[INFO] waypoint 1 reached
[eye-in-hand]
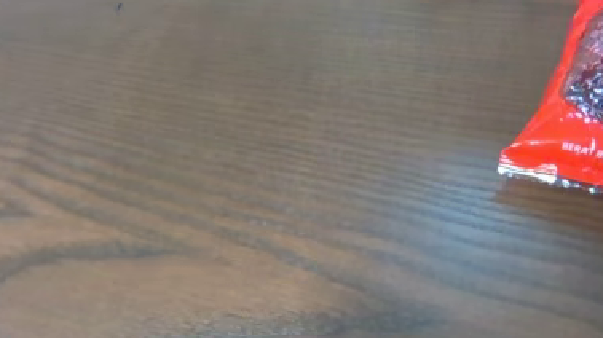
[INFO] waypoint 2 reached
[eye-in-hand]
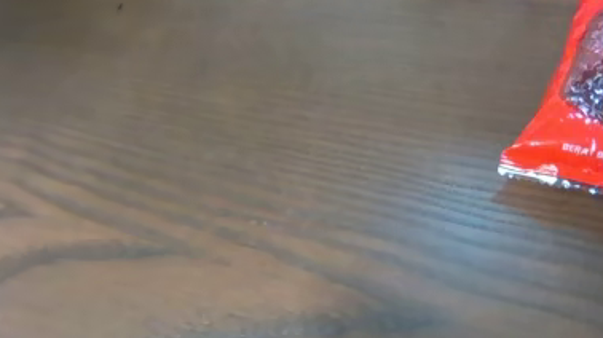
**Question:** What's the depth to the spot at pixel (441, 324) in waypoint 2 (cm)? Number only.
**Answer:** 18

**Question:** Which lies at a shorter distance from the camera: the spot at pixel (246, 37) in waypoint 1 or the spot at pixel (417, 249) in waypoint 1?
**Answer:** spot at pixel (417, 249) in waypoint 1

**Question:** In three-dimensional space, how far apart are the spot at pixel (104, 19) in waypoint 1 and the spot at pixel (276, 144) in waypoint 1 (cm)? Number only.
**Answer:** 15

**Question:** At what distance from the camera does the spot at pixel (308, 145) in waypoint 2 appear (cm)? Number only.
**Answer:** 24

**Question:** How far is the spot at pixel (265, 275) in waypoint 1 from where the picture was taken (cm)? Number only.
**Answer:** 21

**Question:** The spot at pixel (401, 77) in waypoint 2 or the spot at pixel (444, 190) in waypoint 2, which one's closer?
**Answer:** spot at pixel (444, 190) in waypoint 2

